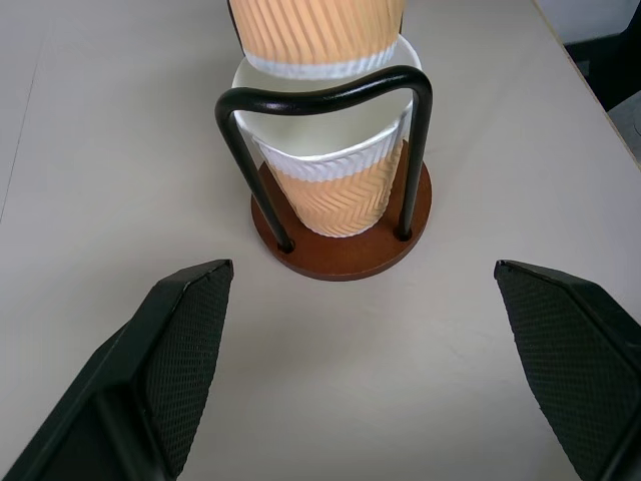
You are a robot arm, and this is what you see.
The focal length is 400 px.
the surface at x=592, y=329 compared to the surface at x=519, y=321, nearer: surface at x=592, y=329
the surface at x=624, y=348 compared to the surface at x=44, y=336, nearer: surface at x=624, y=348
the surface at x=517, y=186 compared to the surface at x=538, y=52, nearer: surface at x=517, y=186
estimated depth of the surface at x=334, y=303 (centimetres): 21
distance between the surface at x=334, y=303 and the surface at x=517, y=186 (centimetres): 12
